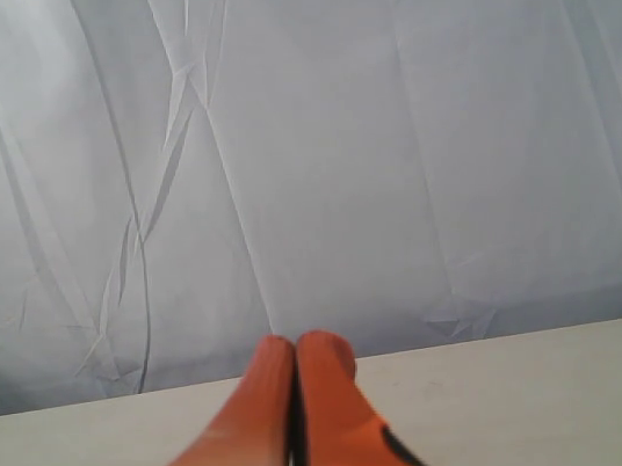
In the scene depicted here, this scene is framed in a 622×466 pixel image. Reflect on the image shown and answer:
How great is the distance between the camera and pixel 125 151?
2.496 feet

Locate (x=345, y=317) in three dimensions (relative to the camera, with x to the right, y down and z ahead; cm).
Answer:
(4.7, 11.5, 78.6)

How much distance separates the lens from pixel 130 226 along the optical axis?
79.1cm

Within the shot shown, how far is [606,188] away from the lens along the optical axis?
700 mm

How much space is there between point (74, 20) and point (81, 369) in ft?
1.641

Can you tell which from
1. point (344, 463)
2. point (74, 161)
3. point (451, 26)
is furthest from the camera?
point (74, 161)

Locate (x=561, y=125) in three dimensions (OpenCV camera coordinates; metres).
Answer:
(0.296, -0.127, 0.687)

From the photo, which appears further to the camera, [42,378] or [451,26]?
[42,378]

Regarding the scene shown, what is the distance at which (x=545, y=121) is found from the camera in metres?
0.688

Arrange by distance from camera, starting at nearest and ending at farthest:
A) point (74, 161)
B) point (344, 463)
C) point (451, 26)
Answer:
1. point (344, 463)
2. point (451, 26)
3. point (74, 161)

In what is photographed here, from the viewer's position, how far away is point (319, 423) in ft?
0.272

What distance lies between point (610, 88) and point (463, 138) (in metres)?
0.170

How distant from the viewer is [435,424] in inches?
21.85

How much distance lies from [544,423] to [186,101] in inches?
21.43

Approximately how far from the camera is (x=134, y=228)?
791 mm

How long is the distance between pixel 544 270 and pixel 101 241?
1.955 feet

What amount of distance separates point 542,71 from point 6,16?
665mm

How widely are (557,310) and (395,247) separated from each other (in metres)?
0.220

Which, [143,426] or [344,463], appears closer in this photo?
[344,463]

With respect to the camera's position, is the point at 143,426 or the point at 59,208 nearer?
the point at 143,426

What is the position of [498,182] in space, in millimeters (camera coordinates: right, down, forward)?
(231, -63, 713)

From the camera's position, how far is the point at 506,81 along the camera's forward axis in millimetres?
682

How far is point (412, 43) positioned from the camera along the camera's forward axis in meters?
0.682
